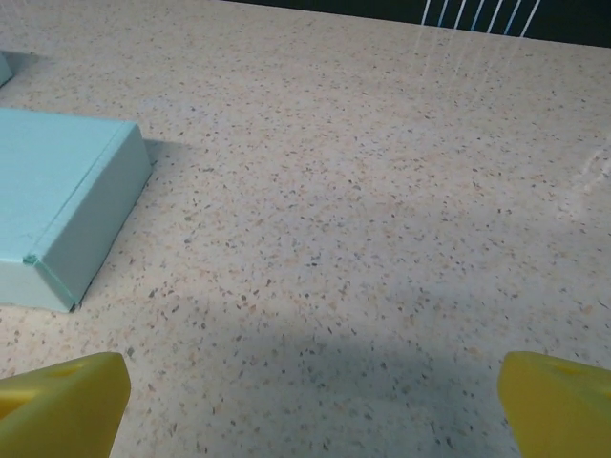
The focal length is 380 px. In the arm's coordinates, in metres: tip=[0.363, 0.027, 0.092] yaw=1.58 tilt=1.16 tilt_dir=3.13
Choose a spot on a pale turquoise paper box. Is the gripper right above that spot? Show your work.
Pale turquoise paper box: pixel (74, 172)
Going straight down, the gripper lands at: (299, 442)
Offset right in the picture ~ -0.119 m
Offset up in the picture ~ 0.113 m
Picture right, in the arm's axes = (cos(yaw), sin(yaw)) = (cos(1.58), sin(1.58)) = (-0.009, 1.000)
Picture up, in the arm's axes = (-sin(yaw), cos(yaw)) = (-1.000, -0.009)
Move = offset right * picture right + offset up * picture up = -0.119 * (-0.009, 1.000) + 0.113 * (-1.000, -0.009) = (-0.112, -0.120) m
New position = tip + move = (0.363, 0.027) + (-0.112, -0.120) = (0.251, -0.093) m
Length of the move = sqrt((-0.112)**2 + (-0.120)**2) = 0.164 m
Lined up (within 0.02 m)? 0.164 >= 0.02, so no
